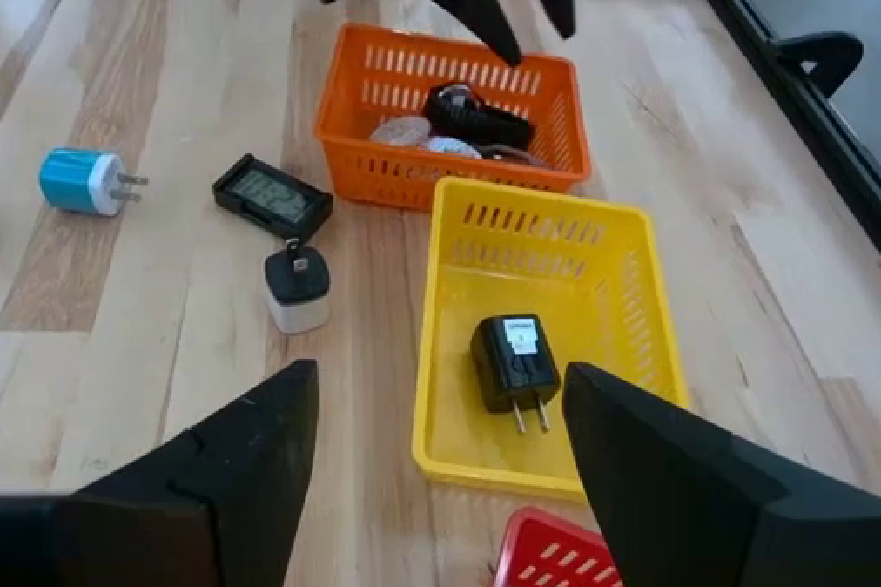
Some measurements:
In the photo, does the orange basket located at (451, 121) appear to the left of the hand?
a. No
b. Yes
a
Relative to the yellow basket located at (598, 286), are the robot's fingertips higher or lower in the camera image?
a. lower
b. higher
a
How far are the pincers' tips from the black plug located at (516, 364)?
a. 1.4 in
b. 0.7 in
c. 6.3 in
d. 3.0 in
c
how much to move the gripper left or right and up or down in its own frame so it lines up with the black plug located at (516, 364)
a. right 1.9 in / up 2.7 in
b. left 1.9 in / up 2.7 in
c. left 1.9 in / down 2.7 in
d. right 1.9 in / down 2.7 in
d
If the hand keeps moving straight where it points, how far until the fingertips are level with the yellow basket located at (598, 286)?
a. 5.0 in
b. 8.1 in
b
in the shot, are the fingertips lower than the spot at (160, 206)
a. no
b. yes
b
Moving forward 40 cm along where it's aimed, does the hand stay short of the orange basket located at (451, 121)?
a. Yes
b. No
b
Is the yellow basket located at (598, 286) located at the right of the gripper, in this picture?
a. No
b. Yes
b
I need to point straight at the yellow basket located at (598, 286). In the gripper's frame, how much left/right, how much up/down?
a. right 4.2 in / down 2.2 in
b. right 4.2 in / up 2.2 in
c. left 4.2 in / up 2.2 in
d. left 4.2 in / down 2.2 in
a
